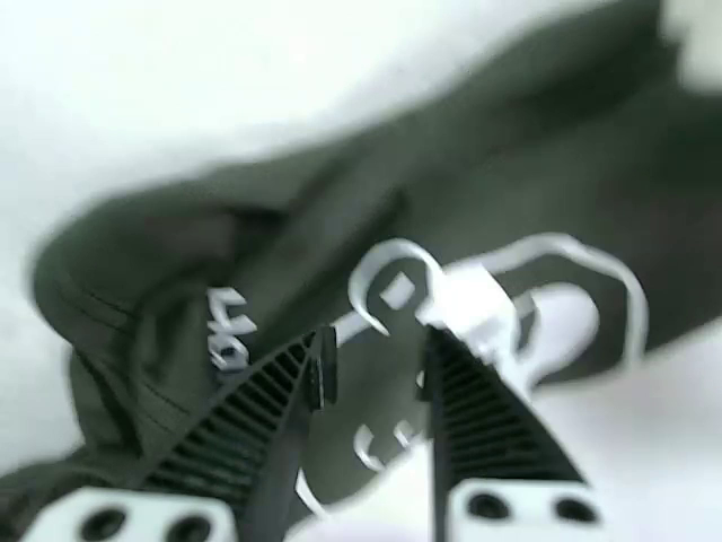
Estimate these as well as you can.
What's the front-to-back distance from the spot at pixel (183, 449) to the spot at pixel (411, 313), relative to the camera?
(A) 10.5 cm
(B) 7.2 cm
B
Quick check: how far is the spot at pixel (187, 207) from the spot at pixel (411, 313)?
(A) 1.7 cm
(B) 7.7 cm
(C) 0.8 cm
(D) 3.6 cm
B
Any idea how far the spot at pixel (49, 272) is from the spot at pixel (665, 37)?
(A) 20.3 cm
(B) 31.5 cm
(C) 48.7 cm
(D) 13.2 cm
A
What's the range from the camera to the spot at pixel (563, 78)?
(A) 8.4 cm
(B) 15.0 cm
B
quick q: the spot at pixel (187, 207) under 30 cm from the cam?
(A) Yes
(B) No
A
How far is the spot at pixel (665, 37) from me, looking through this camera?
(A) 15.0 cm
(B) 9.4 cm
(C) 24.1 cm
A
